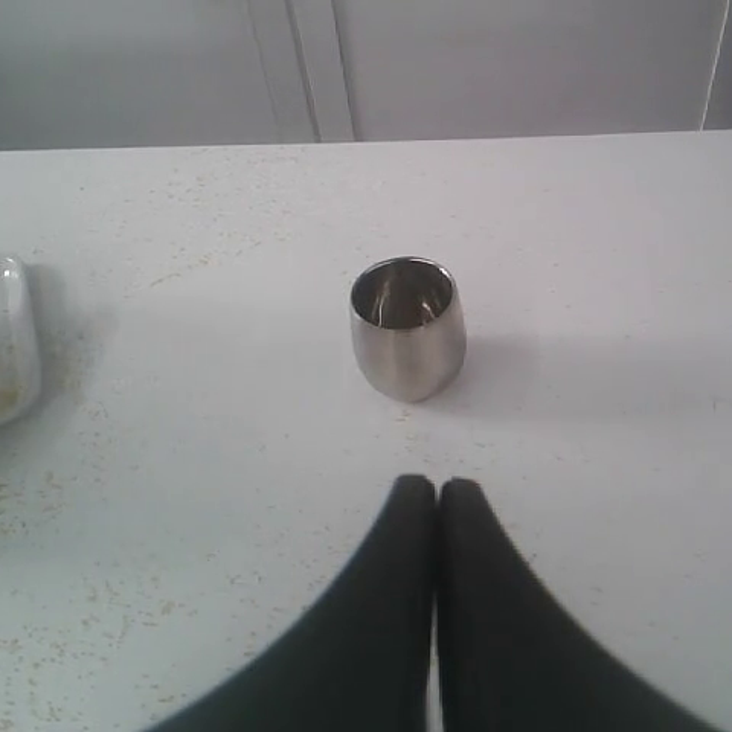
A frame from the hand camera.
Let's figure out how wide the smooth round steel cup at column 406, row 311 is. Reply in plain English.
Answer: Close to 2.7 inches.
